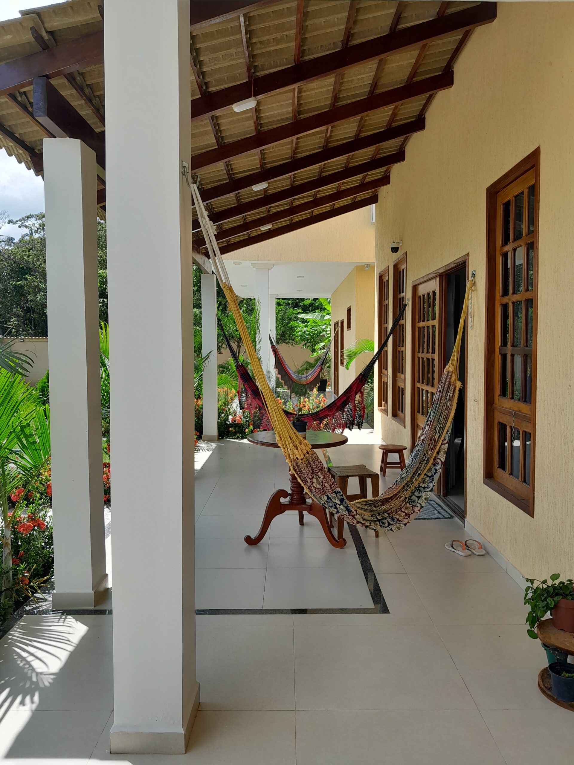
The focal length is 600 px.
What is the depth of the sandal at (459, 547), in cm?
422.5
